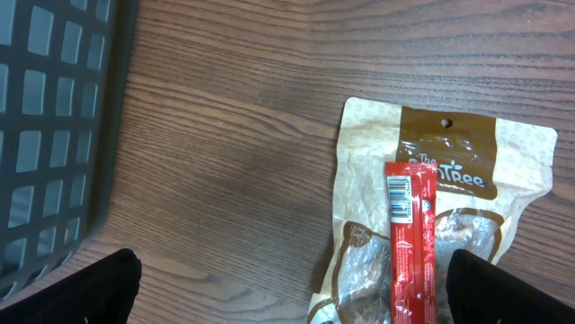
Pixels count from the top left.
If someone said the camera shows the tan pouch near (491, 152) on the gripper's left, would you agree or disagree?
disagree
Which vertical rule-of-thirds line is the dark grid basket near (65, 36) nearer to: left or right?
left
